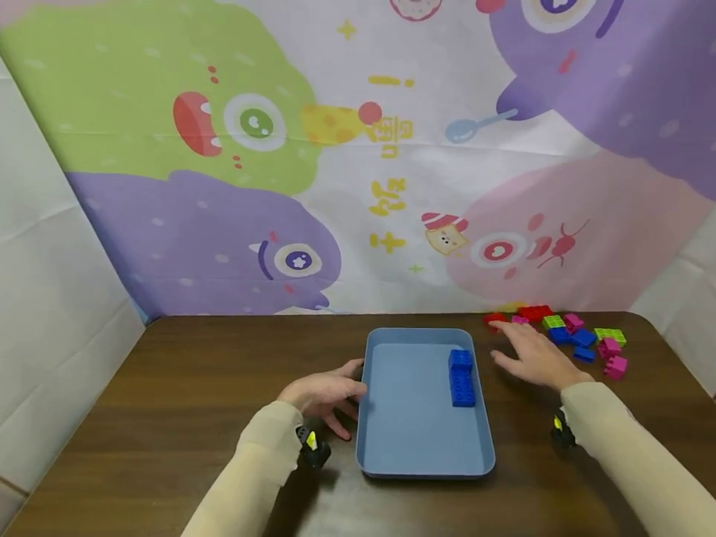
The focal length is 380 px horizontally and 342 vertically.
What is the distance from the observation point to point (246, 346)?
2.314 feet

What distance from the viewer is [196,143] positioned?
521 mm

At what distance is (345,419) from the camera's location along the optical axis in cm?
56.6

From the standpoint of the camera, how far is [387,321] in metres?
0.77

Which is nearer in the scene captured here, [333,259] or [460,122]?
[460,122]

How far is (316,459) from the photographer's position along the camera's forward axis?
472 millimetres

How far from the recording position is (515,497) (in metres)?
0.48

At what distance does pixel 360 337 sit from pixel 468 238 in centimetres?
29.8

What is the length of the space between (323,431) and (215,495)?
0.20m

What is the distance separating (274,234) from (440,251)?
10.75 inches

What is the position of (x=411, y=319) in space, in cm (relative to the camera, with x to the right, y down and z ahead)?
(11.0, 11.8, 76.9)

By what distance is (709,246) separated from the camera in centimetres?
53.9

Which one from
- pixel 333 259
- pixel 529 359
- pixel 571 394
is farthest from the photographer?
pixel 333 259

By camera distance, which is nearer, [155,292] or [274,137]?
[274,137]

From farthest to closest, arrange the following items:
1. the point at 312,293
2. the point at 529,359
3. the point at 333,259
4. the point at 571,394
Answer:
the point at 312,293 > the point at 333,259 > the point at 529,359 > the point at 571,394

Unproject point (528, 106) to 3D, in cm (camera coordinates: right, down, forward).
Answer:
(20.8, -22.1, 44.2)

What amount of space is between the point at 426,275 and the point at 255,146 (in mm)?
350

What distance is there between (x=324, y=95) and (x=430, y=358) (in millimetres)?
476

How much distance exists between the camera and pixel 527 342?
1.821 feet

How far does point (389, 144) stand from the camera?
49.9 cm

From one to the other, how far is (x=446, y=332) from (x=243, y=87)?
1.693ft

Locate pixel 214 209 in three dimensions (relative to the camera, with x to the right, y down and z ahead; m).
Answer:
(-0.218, -0.100, 0.602)
